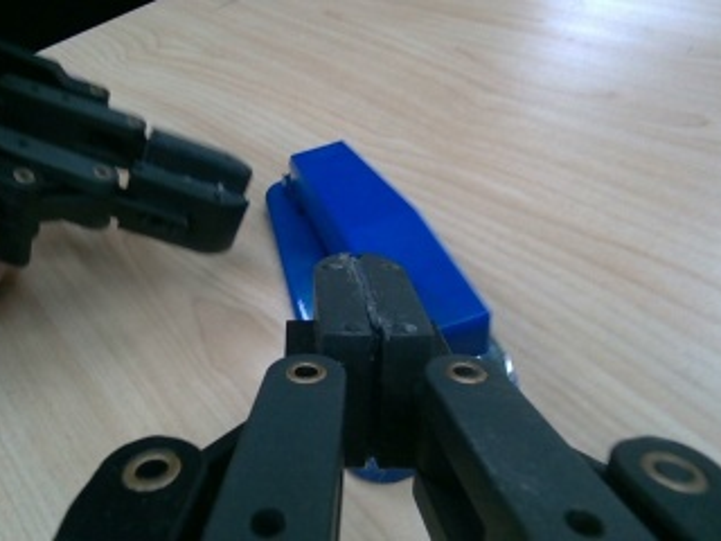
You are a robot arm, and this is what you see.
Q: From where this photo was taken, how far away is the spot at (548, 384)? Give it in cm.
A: 15.8 centimeters.
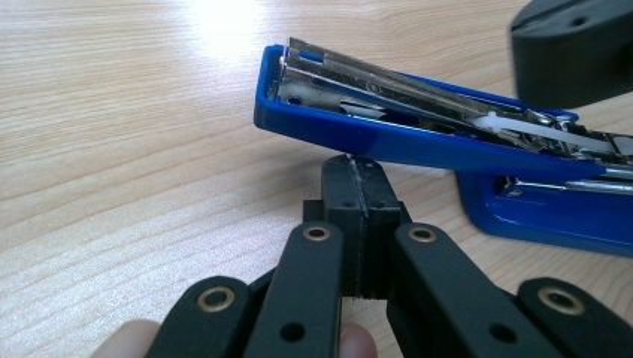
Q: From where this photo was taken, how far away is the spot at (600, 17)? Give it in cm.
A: 6.4 centimeters.
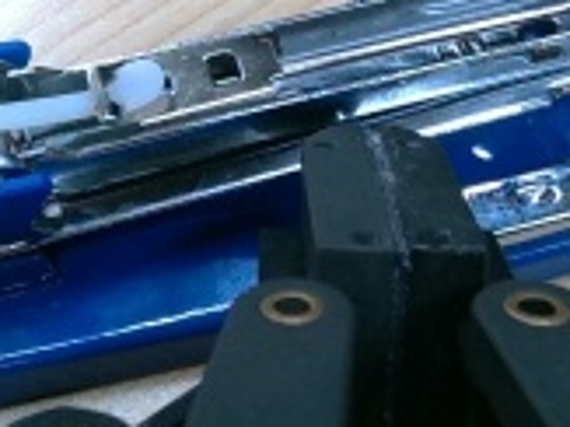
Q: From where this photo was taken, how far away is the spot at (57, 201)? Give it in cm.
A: 10.3 centimeters.
